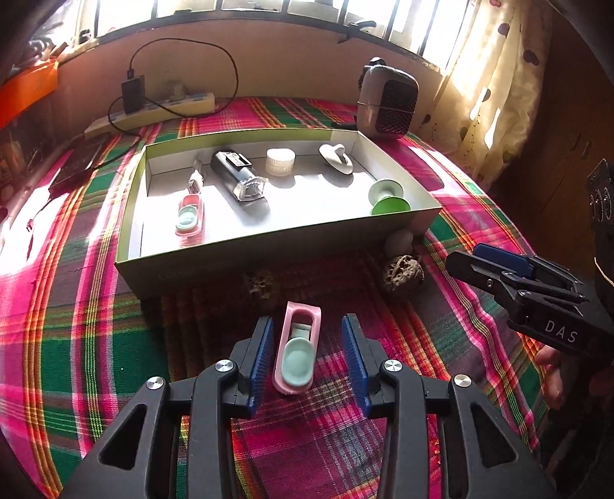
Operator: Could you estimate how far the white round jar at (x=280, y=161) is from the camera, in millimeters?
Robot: about 207 mm
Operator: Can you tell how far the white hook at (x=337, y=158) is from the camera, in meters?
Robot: about 0.22 m
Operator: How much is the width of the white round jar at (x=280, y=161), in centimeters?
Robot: about 3 cm
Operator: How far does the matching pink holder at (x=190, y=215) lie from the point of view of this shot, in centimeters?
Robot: about 14 cm
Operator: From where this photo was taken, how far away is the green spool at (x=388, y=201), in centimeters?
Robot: about 17 cm
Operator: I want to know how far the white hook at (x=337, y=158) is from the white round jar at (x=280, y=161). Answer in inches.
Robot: about 2 in
